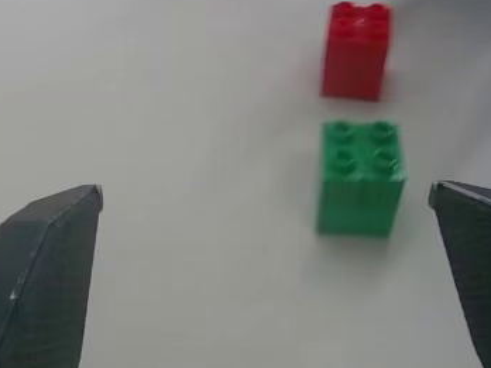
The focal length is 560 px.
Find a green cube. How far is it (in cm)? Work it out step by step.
Position in the image: (364, 176)
Endpoints: (360, 235), (365, 125)
Apparent size = sqrt((365 - 360)**2 + (235 - 125)**2) = 110 px
Physical size ~ 4.6 cm
Distance = focal length * physical size / apparent size = 560 * 4.6 / 110 = 23.4 cm
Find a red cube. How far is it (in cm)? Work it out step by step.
Position in the image: (357, 40)
Endpoints: (350, 97), (362, 8)
Apparent size = sqrt((362 - 350)**2 + (97 - 8)**2) = 90 px
Physical size ~ 4.7 cm
Distance = focal length * physical size / apparent size = 560 * 4.7 / 90 = 29.2 cm
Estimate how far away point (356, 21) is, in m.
0.284
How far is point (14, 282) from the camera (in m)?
0.065
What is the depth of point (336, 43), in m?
0.277
